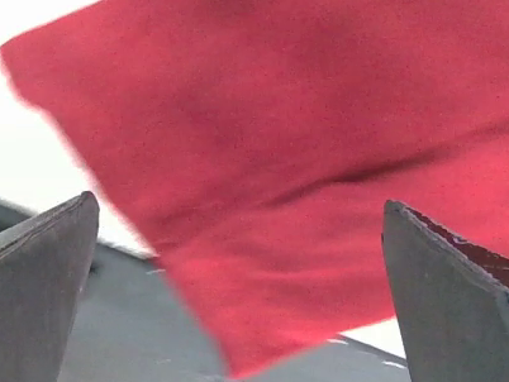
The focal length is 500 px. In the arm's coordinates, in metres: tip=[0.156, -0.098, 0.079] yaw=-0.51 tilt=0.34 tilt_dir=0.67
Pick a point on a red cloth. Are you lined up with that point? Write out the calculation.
Red cloth: pixel (434, 38)
Going straight down, the gripper lands at: (222, 97)
Error right in the picture ~ 0.088 m
Error up in the picture ~ 0.024 m
Picture right, in the arm's axes = (cos(yaw), sin(yaw)) = (cos(-0.51), sin(-0.51)) = (0.873, -0.488)
Picture up, in the arm's axes = (-sin(yaw), cos(yaw)) = (0.488, 0.873)
Move = error right * picture right + error up * picture up = 0.088 * (0.873, -0.488) + 0.024 * (0.488, 0.873) = (0.089, -0.022) m
Target = tip + move = (0.156, -0.098) + (0.089, -0.022) = (0.245, -0.120) m
Length of the move = sqrt(0.089**2 + (-0.022)**2) = 0.092 m
Lined up (within 0.02 m)? 0.092 >= 0.02, so no
